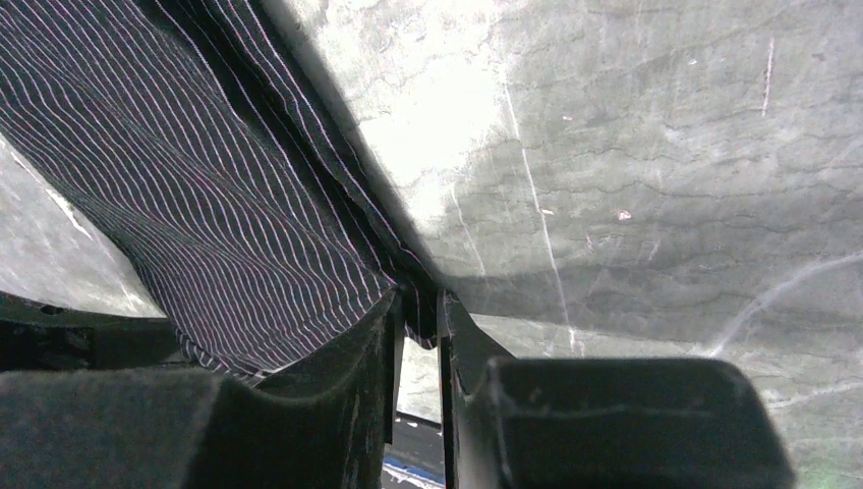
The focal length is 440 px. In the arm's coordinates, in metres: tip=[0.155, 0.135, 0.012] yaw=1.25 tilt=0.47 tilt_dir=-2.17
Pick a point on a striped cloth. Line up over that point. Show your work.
Striped cloth: pixel (166, 117)
Going straight down, the gripper lands at: (422, 297)
Error right in the picture: about -0.092 m
Error up in the picture: about 0.048 m
Picture right, in the arm's axes = (cos(yaw), sin(yaw)) = (cos(1.25), sin(1.25)) = (0.315, 0.949)
Picture up, in the arm's axes = (-sin(yaw), cos(yaw)) = (-0.949, 0.315)
Move = error right * picture right + error up * picture up = -0.092 * (0.315, 0.949) + 0.048 * (-0.949, 0.315) = (-0.075, -0.072) m
Target = tip + move = (0.155, 0.135) + (-0.075, -0.072) = (0.080, 0.063) m
Distance to move = sqrt((-0.075)^2 + (-0.072)^2) = 0.104 m
Lined up before moving (within 0.02 m)? 0.104 >= 0.02, so no
